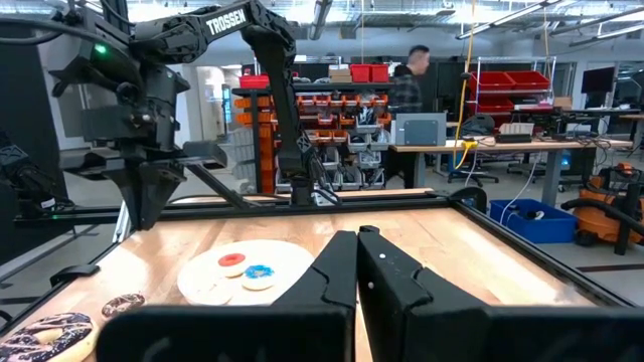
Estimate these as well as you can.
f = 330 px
> I need the dark brown donut located at (124, 300) at the tiny red donut located at (231, 259). Do I move it left or right in the picture?
right
> Which side of the image would the dark brown donut located at (124, 300) move toward on its way to the tiny blue donut located at (256, 272), the left or the right?
right
> Does moving the gripper forward 5.8 inches result in the fingertips passing the dark brown donut located at (124, 300)? (yes/no)
no
